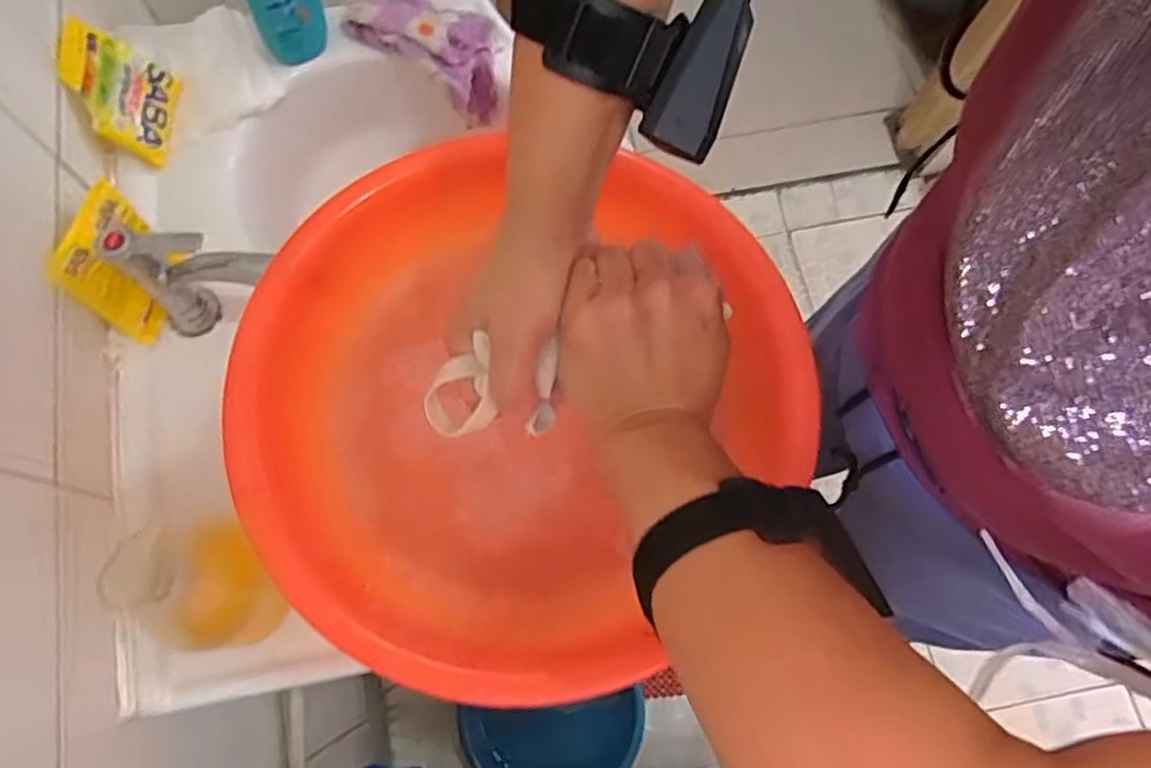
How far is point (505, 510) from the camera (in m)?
0.450
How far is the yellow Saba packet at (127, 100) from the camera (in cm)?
60.4
